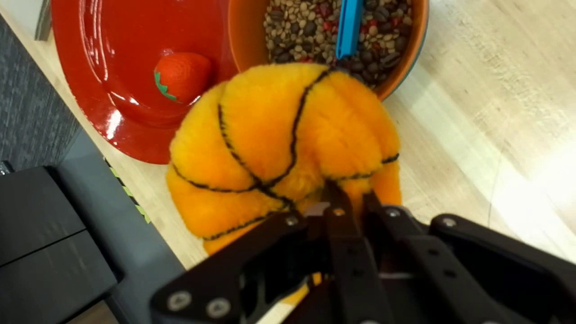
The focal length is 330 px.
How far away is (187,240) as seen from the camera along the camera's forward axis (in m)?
0.381

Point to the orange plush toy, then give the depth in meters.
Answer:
(265, 130), 0.136 meters

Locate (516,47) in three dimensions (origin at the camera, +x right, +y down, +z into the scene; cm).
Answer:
(14.3, -7.3, 20.8)

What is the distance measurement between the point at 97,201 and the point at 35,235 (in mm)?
359

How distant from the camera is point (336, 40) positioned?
215 millimetres

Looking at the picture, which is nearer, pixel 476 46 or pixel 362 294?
pixel 362 294

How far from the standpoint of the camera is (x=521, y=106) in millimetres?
215

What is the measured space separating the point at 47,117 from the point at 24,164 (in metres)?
0.532

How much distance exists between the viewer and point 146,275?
6.781 ft

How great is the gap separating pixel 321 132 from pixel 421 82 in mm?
136

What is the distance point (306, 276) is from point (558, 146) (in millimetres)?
196

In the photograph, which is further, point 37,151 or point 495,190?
point 37,151

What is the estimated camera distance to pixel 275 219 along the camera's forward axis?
0.119 meters

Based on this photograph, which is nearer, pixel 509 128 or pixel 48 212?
pixel 509 128

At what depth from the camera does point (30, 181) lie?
6.703 feet

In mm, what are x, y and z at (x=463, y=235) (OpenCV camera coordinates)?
(59, 25, 112)

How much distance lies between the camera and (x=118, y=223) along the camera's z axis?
2061 millimetres

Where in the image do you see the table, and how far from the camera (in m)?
[476, 113], 0.227 m

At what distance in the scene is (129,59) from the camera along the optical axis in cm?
34.6
